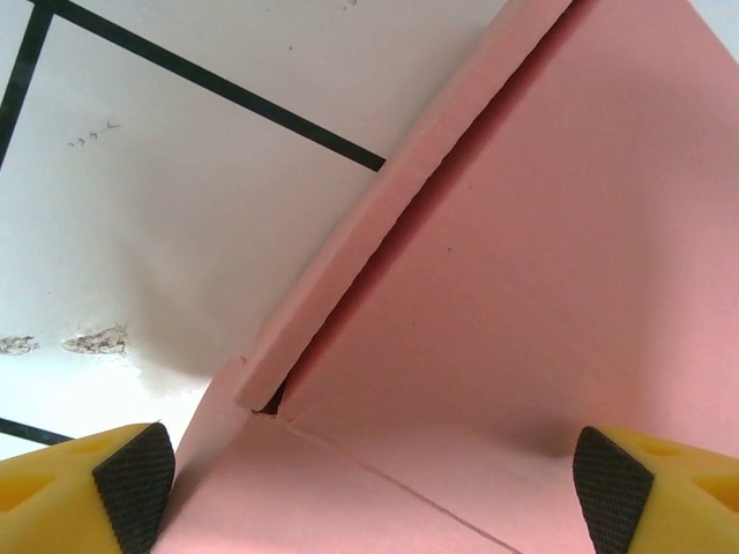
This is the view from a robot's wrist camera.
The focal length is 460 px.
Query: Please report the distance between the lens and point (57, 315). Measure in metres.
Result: Roughly 0.11 m from the viewpoint.
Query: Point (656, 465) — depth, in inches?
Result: 3 in.
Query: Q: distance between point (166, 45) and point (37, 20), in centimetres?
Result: Somewhere around 3 cm.
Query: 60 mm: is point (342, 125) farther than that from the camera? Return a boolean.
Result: True
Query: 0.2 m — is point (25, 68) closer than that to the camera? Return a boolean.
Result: True
